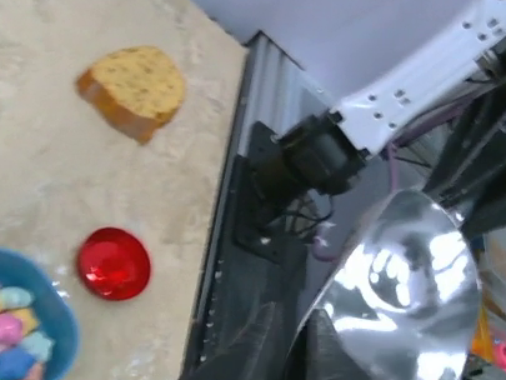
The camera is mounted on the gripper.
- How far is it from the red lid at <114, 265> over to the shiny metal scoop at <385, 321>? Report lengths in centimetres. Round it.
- approx 32 centimeters
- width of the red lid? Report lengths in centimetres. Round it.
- 6 centimeters, roughly.
